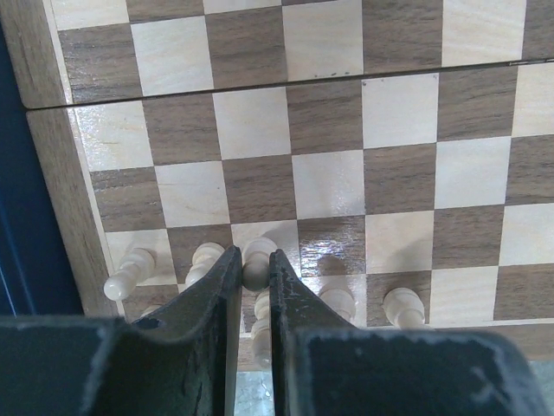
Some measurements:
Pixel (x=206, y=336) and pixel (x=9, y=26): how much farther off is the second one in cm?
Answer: 8.5 centimeters.
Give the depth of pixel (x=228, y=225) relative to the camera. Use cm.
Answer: 17.3 centimeters.
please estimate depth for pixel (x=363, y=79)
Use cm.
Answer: 15.2 centimeters.
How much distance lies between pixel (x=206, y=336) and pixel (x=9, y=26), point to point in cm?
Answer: 16.2 centimeters.
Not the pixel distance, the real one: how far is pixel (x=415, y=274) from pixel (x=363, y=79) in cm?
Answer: 9.2 centimeters.
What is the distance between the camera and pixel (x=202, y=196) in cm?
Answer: 16.9 centimeters.
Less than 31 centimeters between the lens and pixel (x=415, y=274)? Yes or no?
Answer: Yes.
